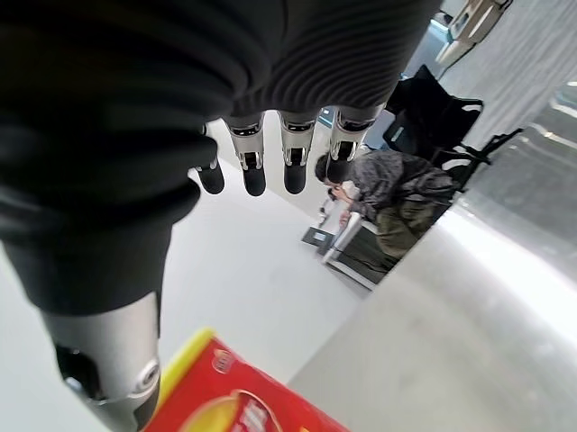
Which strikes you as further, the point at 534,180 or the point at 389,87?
the point at 534,180

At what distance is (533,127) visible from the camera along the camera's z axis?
0.330 meters

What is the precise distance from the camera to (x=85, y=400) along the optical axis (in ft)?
0.251

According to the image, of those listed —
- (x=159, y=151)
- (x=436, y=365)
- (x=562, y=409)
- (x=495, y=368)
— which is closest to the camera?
(x=159, y=151)

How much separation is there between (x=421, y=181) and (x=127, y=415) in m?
1.680

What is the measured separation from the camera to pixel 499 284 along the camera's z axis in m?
0.230

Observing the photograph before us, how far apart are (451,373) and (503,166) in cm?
26.1

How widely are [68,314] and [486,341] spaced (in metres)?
0.255

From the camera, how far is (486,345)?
0.206 m

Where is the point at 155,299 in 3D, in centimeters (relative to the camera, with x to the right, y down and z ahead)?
(-3.1, 1.8, 7.3)

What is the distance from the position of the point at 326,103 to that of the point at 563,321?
20.0cm

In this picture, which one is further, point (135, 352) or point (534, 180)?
point (534, 180)

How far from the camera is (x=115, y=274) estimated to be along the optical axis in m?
0.060

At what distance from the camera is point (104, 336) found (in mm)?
66

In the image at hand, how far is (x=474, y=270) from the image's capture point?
0.891 feet

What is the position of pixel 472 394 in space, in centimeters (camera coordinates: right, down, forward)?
(13.4, 11.1, 19.1)

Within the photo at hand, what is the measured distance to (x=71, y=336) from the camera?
0.065 meters

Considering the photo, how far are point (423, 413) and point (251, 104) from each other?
0.258 meters

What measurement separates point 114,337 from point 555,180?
349 millimetres

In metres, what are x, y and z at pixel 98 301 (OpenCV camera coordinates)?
(-0.037, 0.015, 0.061)

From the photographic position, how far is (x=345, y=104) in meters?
0.081

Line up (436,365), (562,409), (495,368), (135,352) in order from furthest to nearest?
(436,365) → (495,368) → (562,409) → (135,352)

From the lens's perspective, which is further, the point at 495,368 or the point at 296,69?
the point at 495,368
